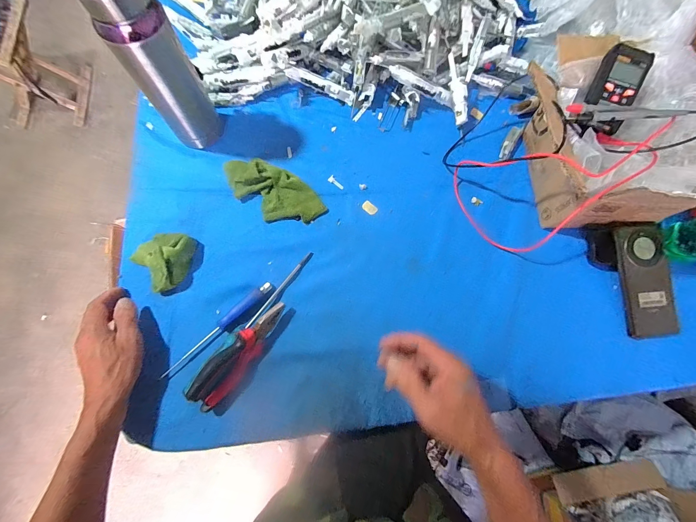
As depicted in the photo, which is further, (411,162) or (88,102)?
(88,102)

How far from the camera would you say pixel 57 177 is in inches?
47.32

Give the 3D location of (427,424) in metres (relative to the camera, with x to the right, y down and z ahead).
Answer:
(0.076, 0.156, 0.286)

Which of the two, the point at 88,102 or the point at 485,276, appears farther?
the point at 88,102

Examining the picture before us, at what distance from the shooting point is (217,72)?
1.728ft

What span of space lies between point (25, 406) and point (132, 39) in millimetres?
1290

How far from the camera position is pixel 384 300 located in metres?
0.45

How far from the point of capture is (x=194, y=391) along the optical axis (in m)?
0.37

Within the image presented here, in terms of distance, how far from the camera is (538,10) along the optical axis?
53.2 cm

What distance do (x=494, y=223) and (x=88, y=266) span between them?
4.541 feet

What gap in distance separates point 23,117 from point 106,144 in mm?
385

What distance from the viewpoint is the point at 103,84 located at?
1343 mm

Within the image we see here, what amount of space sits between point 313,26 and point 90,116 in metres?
1.33

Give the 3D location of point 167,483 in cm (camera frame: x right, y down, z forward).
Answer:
(-55.3, 68.4, 91.9)

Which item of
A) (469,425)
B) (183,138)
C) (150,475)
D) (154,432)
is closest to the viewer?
(469,425)

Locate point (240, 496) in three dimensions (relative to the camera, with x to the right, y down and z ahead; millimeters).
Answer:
(-326, 715, 908)

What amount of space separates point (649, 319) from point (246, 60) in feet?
2.54

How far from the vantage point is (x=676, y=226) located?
1.511 feet

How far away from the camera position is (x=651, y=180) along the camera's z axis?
37.6cm

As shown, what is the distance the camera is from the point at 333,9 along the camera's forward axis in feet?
1.67

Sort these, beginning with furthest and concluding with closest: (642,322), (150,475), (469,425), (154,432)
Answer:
1. (150,475)
2. (642,322)
3. (154,432)
4. (469,425)

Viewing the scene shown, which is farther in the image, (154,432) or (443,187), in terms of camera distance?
(443,187)

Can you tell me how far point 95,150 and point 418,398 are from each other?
61.49 inches
